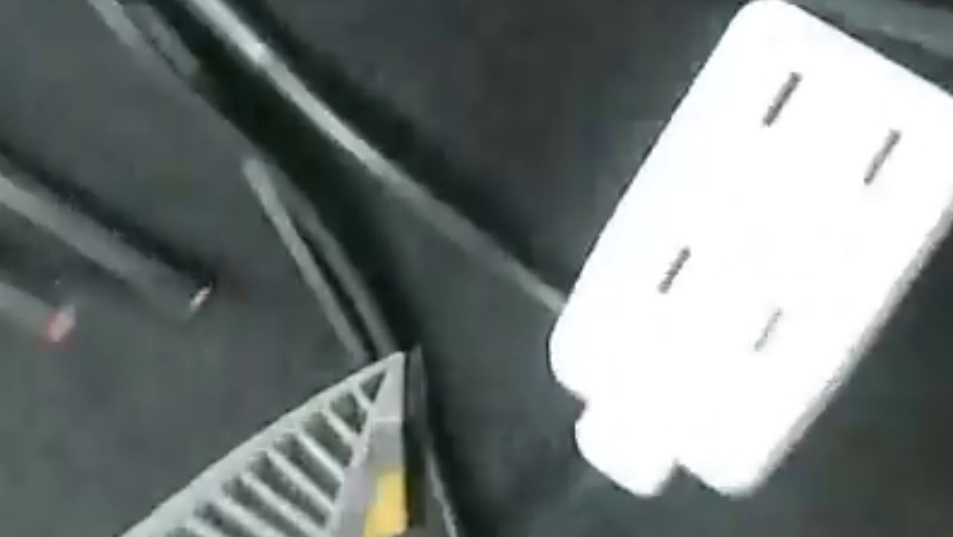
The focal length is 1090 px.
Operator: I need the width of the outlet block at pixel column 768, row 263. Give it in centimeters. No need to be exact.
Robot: About 3 cm.
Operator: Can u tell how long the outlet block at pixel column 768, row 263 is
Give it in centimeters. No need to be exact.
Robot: 6 cm, roughly.
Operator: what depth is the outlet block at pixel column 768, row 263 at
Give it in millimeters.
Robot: Close to 131 mm.
